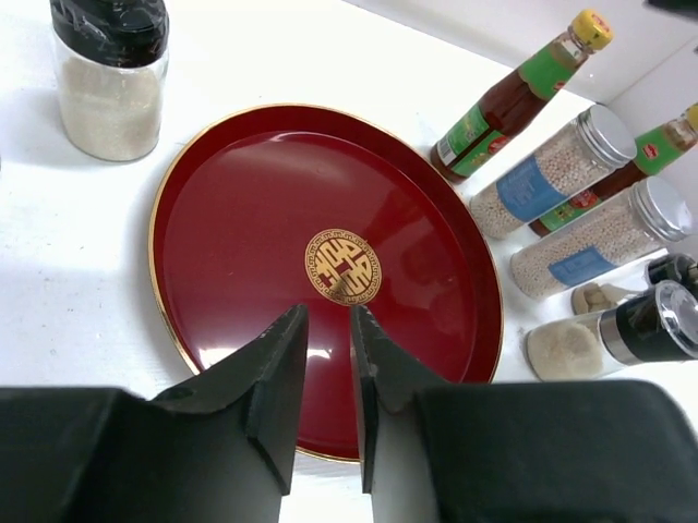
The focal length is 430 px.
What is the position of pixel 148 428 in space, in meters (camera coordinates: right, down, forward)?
(-0.020, 0.017, 0.044)

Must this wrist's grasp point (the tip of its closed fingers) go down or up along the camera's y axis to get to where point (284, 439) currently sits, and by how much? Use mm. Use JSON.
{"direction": "down", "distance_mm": 30}

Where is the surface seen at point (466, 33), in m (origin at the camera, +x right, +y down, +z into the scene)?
(0.189, -0.354, 0.636)

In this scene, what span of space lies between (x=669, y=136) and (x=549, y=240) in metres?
0.136

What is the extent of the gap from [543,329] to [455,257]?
10.9 centimetres

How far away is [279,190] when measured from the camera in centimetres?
36.0

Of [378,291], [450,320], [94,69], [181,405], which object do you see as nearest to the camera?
[181,405]

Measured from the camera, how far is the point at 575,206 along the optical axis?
459mm

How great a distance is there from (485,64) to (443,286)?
16.19 inches

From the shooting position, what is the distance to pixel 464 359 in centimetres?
37.3

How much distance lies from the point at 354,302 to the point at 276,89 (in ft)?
0.734

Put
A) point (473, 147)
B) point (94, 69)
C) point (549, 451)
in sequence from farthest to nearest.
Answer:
point (473, 147) > point (94, 69) > point (549, 451)

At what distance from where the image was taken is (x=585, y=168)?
0.365 metres

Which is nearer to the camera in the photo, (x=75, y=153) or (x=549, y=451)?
(x=549, y=451)

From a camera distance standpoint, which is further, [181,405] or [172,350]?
[172,350]

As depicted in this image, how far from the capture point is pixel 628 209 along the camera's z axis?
355 millimetres

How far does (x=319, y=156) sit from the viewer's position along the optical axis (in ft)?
1.297

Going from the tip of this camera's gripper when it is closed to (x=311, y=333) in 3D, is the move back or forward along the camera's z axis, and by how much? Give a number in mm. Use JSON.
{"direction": "forward", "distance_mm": 168}

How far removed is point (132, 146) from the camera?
301 mm

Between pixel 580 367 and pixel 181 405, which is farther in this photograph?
pixel 580 367

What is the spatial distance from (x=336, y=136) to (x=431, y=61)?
24.4 cm

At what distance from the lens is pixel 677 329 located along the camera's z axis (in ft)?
1.013

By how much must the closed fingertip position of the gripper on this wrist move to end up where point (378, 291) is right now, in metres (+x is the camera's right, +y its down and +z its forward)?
(0.037, 0.004, 0.212)

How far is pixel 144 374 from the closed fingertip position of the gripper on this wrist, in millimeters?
168

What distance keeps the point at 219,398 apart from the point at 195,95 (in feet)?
1.171

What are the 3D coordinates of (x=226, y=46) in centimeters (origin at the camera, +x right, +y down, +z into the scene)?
(-11.0, -21.3, 40.6)

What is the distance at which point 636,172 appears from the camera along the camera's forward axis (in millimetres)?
412
